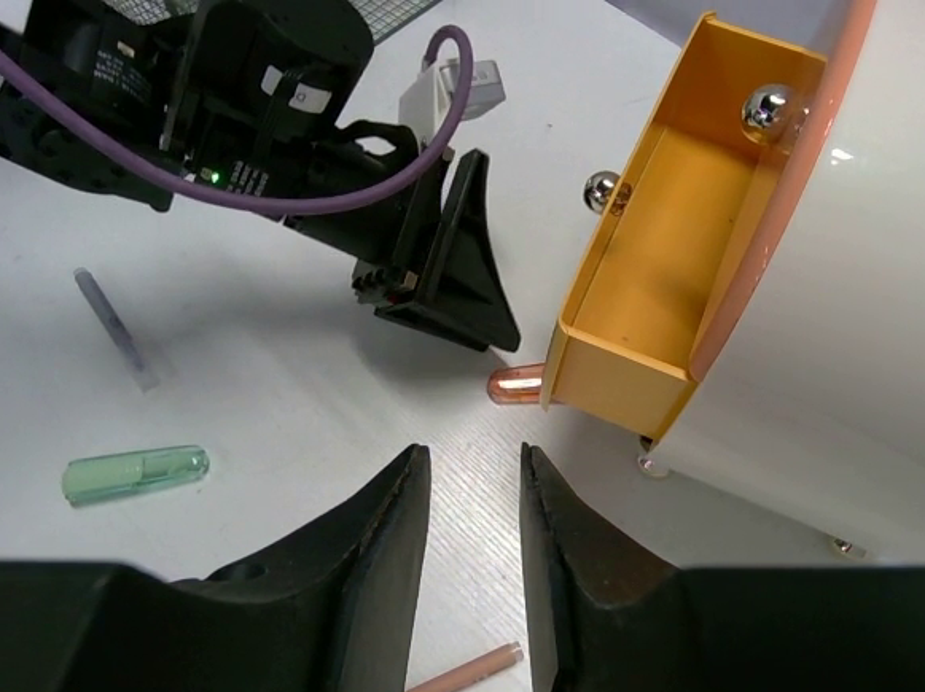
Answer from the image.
In photo terms, if a rope tied to the green tube is pulled leftwards, does the green tube move toward the centre or away from the centre?
1. away from the centre
2. toward the centre
1
If you faced the camera, which of your ears, right or left, would be farther from the green tube?
1. left
2. right
1
Suppose you stand behind the camera facing the same way. Which shoulder, right or left, is the drawer at pixel x=696, y=186 farther from?
1. left
2. right
1
